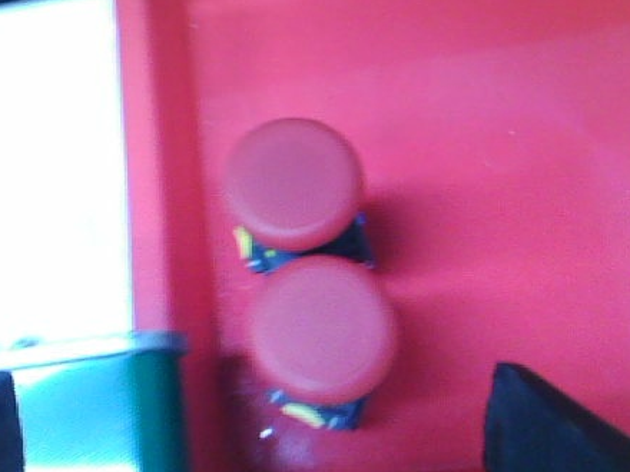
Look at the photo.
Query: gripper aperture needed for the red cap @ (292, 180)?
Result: 36 mm
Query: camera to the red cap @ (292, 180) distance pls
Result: 185 mm
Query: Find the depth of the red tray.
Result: 269 mm
